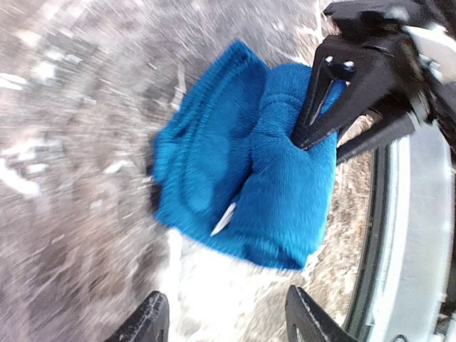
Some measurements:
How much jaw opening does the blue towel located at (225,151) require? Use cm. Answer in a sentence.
I'd estimate 11.3 cm.
